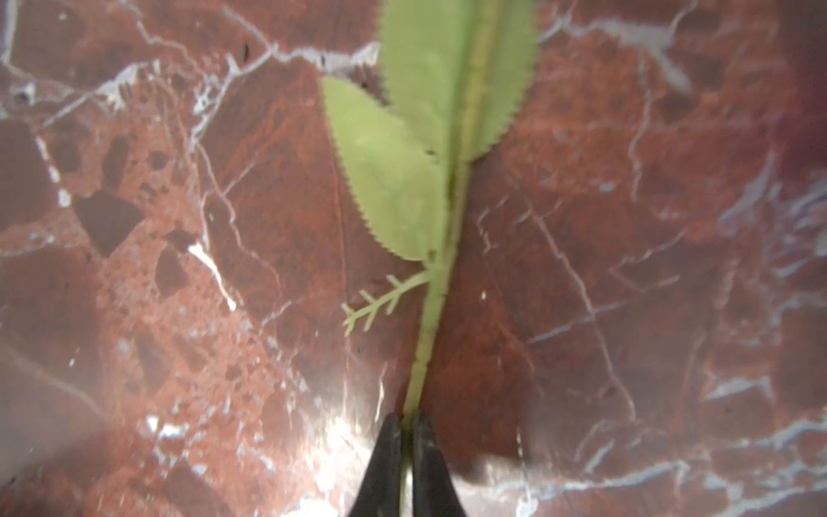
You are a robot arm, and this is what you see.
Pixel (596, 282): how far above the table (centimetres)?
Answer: 0.0
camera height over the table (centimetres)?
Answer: 9.3
